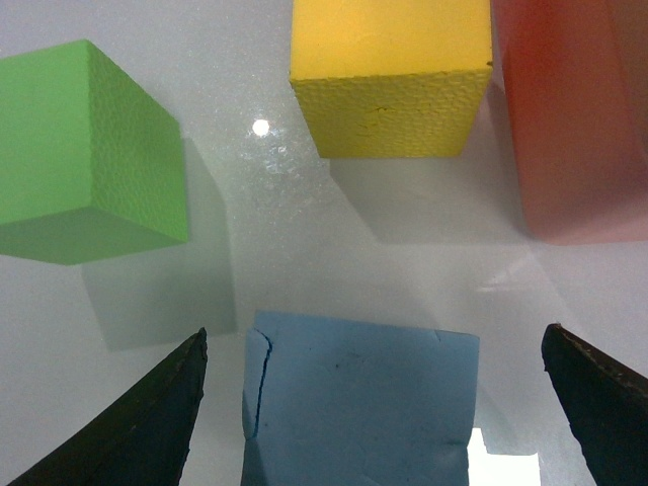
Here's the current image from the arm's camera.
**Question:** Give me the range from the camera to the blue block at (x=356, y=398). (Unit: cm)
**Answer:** 10.0

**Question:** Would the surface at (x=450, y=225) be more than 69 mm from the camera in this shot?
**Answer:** Yes.

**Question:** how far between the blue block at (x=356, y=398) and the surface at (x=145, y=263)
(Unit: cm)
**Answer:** 13.2

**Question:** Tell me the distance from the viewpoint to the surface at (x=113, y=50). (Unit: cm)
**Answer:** 21.5

